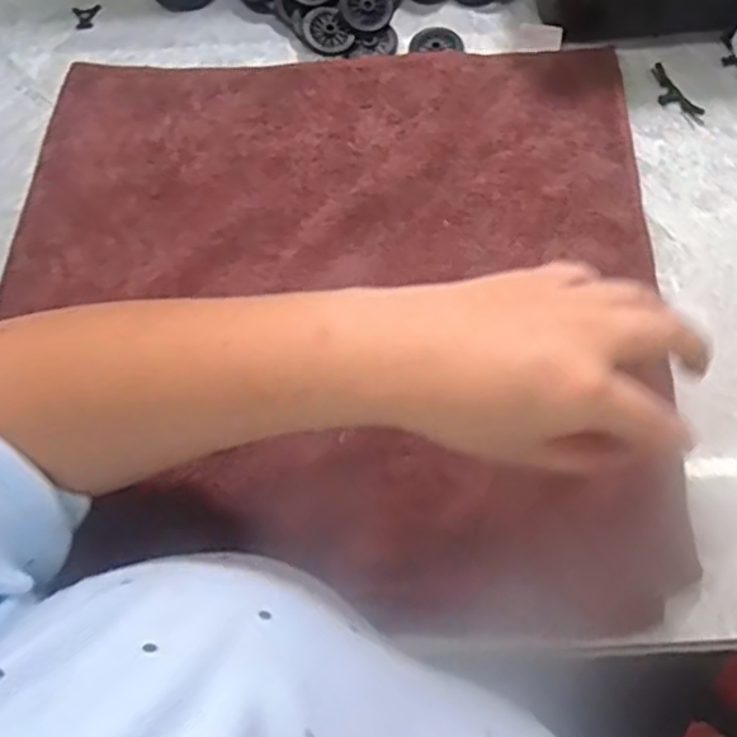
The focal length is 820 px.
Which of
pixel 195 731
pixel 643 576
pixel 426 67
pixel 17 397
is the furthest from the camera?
pixel 426 67

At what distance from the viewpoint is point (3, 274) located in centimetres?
52.1

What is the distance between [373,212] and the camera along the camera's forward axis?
1.645 feet

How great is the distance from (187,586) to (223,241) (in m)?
0.23

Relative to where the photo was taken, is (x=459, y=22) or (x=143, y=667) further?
(x=459, y=22)

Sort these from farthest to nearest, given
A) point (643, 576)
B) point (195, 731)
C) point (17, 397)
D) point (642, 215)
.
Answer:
point (642, 215) > point (643, 576) > point (17, 397) > point (195, 731)

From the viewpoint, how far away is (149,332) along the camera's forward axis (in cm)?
34.3

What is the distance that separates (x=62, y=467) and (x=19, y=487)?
0.02m

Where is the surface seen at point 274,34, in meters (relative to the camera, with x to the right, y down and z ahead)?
(-0.069, -0.242, 0.567)

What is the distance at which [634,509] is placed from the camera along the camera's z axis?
0.43 metres

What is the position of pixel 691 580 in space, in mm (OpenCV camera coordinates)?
(158, 101, 415)

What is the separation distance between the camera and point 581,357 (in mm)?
313

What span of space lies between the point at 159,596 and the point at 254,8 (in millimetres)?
424

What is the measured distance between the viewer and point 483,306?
33.0 cm

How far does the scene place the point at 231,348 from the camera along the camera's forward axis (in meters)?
0.33

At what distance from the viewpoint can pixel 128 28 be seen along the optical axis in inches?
23.42

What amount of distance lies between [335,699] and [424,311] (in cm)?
13.9

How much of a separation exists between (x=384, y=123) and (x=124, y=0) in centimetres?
24.8

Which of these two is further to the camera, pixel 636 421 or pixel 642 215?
pixel 642 215

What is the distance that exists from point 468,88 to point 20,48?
0.34 meters

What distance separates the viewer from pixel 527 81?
525 mm

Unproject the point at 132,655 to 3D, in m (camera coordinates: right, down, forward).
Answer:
(-0.076, 0.090, 0.297)

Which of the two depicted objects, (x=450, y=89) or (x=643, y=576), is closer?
(x=643, y=576)
